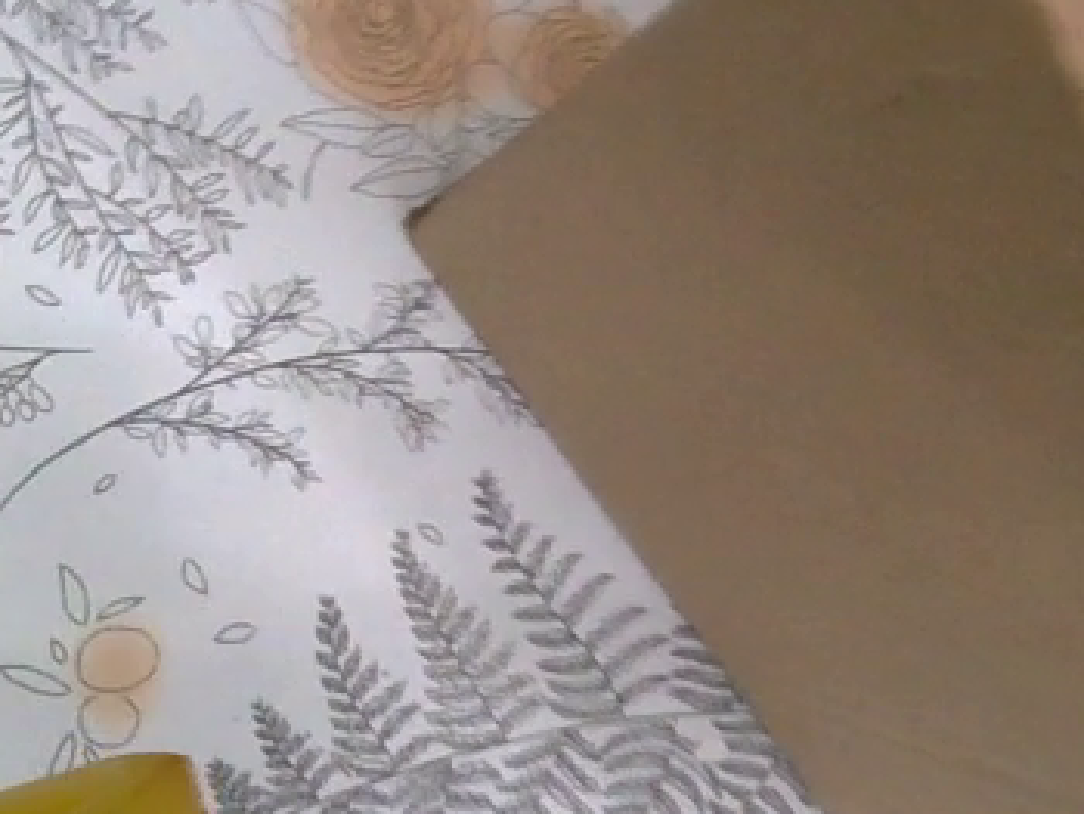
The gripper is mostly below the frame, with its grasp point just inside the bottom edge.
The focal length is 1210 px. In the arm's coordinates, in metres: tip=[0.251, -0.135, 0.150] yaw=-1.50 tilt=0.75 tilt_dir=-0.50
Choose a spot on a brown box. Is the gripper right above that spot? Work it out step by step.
Brown box: at (1051, 298)
Spot straight below the gripper: (292, 666)
Error right in the image ~ 0.038 m
Error up in the image ~ 0.041 m
Image right, in the arm's axes = (cos(yaw), sin(yaw)) = (cos(-1.50), sin(-1.50)) = (0.071, -0.997)
Image up, in the arm's axes = (-sin(yaw), cos(yaw)) = (0.997, 0.071)
Move = error right * image right + error up * image up = 0.038 * (0.071, -0.997) + 0.041 * (0.997, 0.071) = (0.044, -0.035) m
Target = tip + move = (0.251, -0.135) + (0.044, -0.035) = (0.295, -0.170) m
Distance to move = sqrt(0.044**2 + (-0.035)**2) = 0.056 m
Lined up (within 0.02 m)? 0.056 >= 0.02, so no
